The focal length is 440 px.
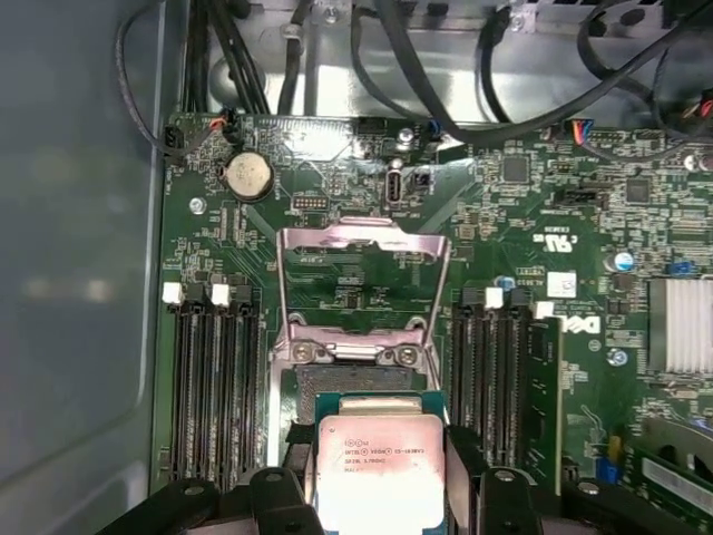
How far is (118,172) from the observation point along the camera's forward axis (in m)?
0.168

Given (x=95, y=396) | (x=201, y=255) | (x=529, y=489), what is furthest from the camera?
(x=201, y=255)

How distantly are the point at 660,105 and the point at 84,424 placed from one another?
0.286 m

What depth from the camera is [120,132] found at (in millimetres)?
168

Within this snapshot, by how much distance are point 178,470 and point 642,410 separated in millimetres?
213

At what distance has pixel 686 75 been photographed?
0.711ft

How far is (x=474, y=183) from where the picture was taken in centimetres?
20.6

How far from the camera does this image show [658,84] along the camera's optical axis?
200 millimetres

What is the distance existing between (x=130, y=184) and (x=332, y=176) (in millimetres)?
85

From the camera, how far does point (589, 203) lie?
204 millimetres

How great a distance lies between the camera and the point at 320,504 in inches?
5.74

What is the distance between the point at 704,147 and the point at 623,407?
129 millimetres

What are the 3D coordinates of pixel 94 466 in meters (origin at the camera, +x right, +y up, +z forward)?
(-0.095, -0.070, 0.159)

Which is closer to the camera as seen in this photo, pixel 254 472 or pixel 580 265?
pixel 254 472

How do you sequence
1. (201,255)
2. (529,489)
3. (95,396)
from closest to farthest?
(529,489), (95,396), (201,255)

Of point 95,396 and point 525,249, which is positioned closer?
point 95,396

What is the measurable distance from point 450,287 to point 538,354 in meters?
0.047

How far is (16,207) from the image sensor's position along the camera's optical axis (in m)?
0.117

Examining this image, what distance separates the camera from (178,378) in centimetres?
19.7

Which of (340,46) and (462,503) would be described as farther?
(340,46)

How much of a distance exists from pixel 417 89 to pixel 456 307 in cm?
9.4

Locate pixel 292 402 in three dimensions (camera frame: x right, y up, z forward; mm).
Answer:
(-28, -58, 198)

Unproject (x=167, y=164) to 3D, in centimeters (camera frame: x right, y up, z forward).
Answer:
(-8.7, 5.1, 20.4)
